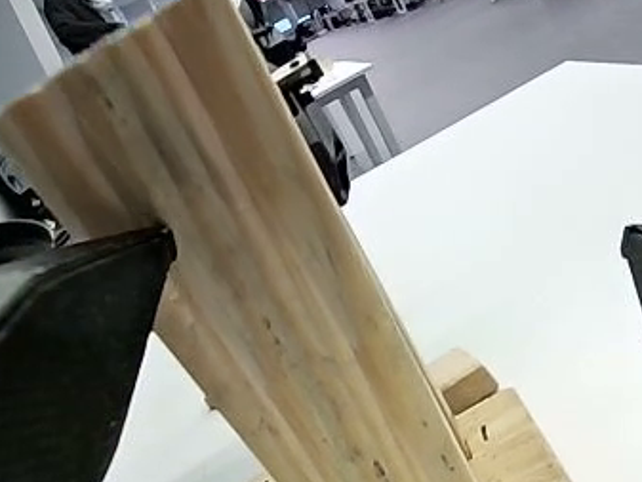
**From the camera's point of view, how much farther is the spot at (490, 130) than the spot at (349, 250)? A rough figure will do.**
roughly 25 in

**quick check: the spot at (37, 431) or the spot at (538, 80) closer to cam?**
the spot at (37, 431)

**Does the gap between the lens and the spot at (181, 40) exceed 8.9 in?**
no

